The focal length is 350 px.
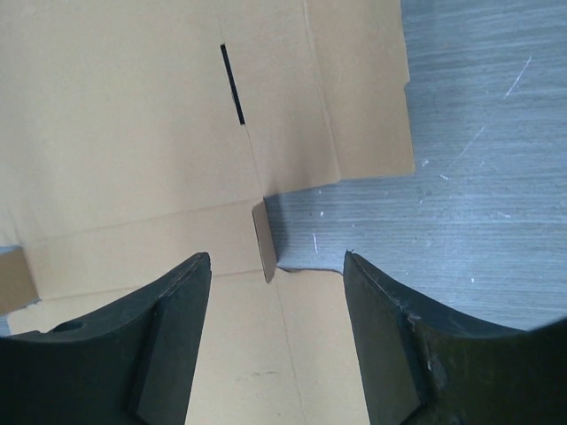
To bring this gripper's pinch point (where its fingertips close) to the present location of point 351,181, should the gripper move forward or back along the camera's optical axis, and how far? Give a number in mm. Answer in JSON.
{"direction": "forward", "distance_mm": 123}

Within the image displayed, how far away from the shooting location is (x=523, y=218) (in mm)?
249

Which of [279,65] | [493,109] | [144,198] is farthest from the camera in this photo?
[144,198]

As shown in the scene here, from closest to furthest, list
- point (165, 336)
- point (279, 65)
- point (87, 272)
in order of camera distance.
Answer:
point (165, 336) → point (279, 65) → point (87, 272)

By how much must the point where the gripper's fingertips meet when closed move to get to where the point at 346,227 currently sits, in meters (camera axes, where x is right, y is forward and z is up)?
(0.057, 0.129, 0.009)

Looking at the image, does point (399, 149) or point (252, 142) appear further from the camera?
point (252, 142)

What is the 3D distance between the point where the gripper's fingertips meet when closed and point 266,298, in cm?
16.3

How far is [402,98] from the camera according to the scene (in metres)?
0.256

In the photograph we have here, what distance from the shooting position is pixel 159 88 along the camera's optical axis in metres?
0.297

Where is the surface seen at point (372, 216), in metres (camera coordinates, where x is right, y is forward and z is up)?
(0.073, 0.273, 0.000)

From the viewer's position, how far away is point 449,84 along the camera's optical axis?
0.247m

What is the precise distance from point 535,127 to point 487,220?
7.2 centimetres

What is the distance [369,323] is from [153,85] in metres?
0.277

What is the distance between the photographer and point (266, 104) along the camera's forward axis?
0.916 ft

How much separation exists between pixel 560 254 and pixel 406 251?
10.5 cm

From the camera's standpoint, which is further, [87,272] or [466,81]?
[87,272]

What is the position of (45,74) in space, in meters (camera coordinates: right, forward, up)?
(-0.217, 0.321, 0.132)

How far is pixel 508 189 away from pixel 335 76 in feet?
0.496

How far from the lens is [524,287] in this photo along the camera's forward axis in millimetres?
255

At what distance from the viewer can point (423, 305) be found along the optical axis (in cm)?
8.8

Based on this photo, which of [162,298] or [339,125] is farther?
[339,125]

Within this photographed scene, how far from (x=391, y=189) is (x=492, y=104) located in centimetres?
9.0

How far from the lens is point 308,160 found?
27.8 cm

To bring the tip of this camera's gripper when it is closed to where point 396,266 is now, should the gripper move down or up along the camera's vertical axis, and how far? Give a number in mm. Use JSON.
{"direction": "down", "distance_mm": 22}

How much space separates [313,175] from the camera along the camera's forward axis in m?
0.279

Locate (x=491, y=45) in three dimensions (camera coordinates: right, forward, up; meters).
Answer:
(0.147, 0.238, 0.118)

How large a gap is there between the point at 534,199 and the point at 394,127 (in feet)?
0.365
